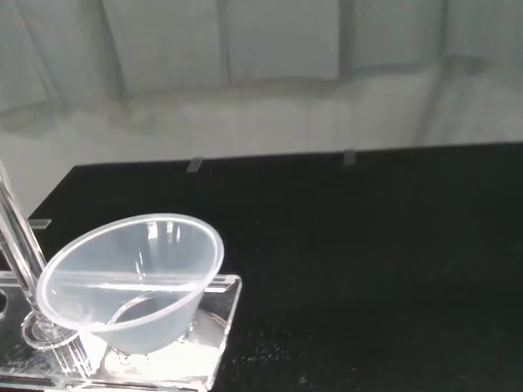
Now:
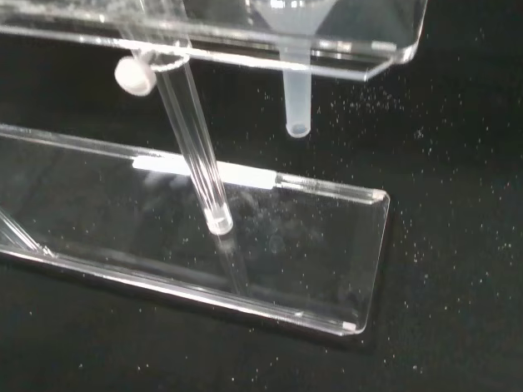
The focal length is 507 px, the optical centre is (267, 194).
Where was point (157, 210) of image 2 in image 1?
out of view
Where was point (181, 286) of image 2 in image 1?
out of view
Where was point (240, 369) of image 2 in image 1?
out of view
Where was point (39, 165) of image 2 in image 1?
out of view
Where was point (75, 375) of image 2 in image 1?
out of view
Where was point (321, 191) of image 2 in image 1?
out of view
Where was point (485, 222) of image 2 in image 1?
out of view
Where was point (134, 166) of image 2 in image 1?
out of view
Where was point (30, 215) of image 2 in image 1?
out of view
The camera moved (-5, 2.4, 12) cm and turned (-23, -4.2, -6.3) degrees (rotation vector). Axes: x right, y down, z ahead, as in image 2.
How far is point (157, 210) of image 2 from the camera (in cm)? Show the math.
Same point in image 1: out of view, so can't triangulate
Estimated depth ≈ 33.8 cm
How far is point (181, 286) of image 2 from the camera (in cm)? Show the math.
Same point in image 1: out of view, so can't triangulate
Estimated depth ≈ 30.4 cm
